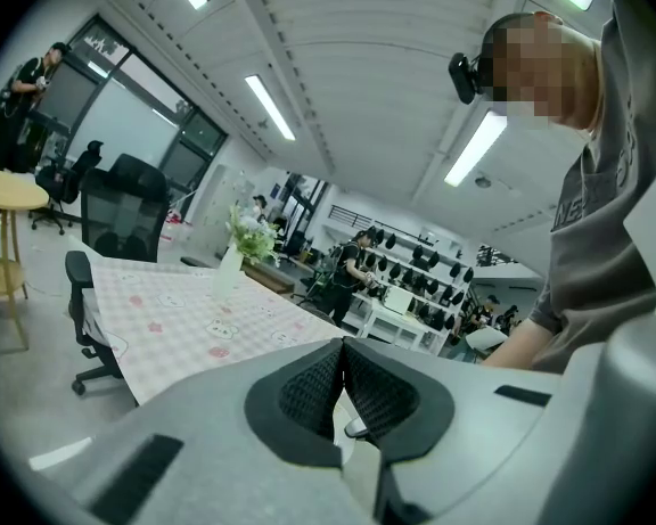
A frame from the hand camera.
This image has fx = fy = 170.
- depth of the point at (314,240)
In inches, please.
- approximately 192.3 inches
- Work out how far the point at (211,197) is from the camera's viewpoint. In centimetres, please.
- approximately 287.9 centimetres
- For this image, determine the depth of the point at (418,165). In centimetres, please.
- approximately 225.0 centimetres
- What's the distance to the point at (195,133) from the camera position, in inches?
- approximately 93.9 inches
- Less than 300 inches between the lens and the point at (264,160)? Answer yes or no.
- yes
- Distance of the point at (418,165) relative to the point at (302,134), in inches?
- approximately 84.0 inches
